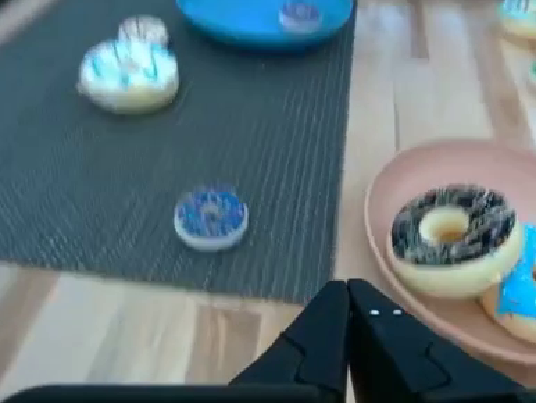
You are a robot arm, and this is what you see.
Is the width of the white donut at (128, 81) smaller than 0.05 m? Return JSON. -> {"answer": false}
To be horizontally centred in the wrist-camera photo, does the white donut need to move right or left? Return JSON. -> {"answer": "right"}
